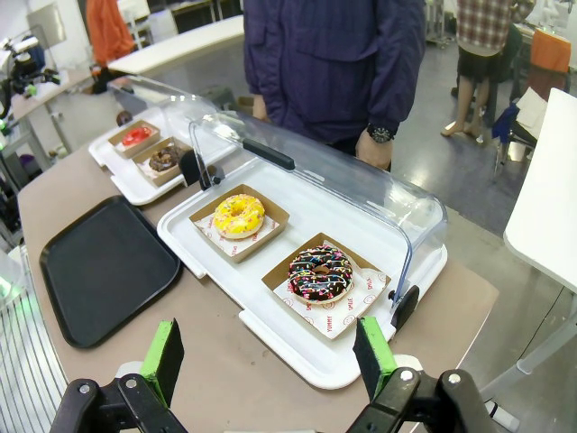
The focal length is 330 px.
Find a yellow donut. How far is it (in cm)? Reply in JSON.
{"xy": [239, 216], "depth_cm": 56.4}
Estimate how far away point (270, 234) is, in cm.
54.7
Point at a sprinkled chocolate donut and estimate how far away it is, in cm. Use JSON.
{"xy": [321, 271], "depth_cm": 46.1}
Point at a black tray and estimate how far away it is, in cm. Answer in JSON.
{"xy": [106, 265], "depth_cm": 56.2}
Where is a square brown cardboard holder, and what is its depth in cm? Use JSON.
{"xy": [275, 212], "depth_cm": 58.2}
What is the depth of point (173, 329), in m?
0.118
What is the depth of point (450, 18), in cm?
343.4
